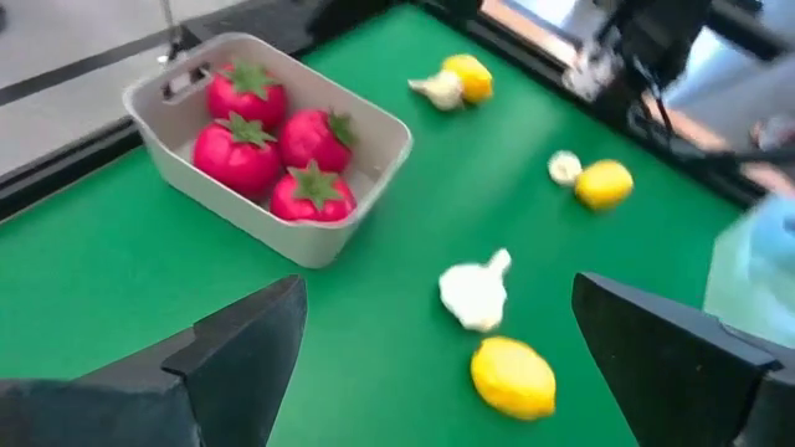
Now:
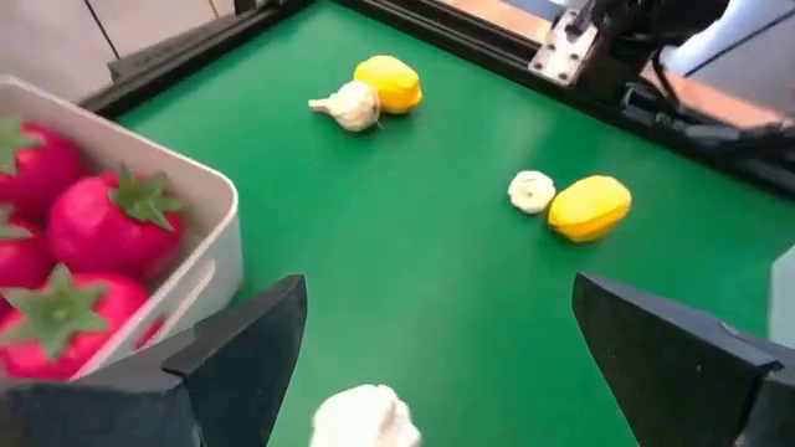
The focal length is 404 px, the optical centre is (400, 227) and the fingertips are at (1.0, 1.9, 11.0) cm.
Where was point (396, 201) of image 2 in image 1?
[473, 162]
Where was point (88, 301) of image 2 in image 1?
[329, 183]
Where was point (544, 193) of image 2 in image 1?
[574, 169]
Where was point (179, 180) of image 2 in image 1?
[360, 119]
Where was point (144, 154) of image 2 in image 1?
[340, 98]
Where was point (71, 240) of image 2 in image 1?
[305, 146]
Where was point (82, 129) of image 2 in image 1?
[296, 77]
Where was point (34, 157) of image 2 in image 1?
[272, 91]
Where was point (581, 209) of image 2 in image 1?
[599, 184]
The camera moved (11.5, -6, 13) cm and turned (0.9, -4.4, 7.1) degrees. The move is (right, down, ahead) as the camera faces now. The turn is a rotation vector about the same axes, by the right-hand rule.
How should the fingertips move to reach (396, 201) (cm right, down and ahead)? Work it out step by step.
Same point in image 1: (473, 162)
Lens distortion: small
Without the rotation = (473, 162) rotated by (-0.9, 4.4, -7.1) degrees = (497, 157)
Disparity in x = 497 - 396 = 101 px
Pixels from centre = 497 - 400 = 97 px
Depth = (focal length × move right - pixels from centre × move ahead) / disparity = (404 × 11.5 - 97 × 13) / 101 = (4646 - 1261) / 101 = 3385 / 101 = 33.5 cm
Right of the camera = (x - centre x) × depth / focal length = (396 - 400) × 33.5 / 404 = -0.3 cm
Down from the camera = (y - centre y) × depth / focal length = (201 - 227) × 33.5 / 404 = -2.2 cm
Offset = (right, down, depth) - fingertips = (-0.3, -2.2, 33.5) - (1.0, 1.9, 11.0) = (-1.3, -4.1, 22.5) cm
Between the fingers? no
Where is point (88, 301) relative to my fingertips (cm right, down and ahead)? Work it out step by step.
Same point in image 1: (329, 183)
Lens distortion: small
Without the rotation = (329, 183) rotated by (-0.9, 4.4, -7.1) degrees = (356, 197)
Disparity in x = 356 - 88 = 268 px
Pixels from centre = 356 - 400 = -44 px
Depth = (focal length × move right - pixels from centre × move ahead) / disparity = (404 × 11.5 - (-44) × 13) / 268 = (4646 - (-572)) / 268 = 5218 / 268 = 19.5 cm
Right of the camera ≈ -15.3 cm
Down from the camera ≈ 3.6 cm
Offset = (right, down, depth) - fingertips = (-15.3, 3.6, 19.5) - (1.0, 1.9, 11.0) = (-16.3, 1.7, 8.5) cm
Between the fingers? no
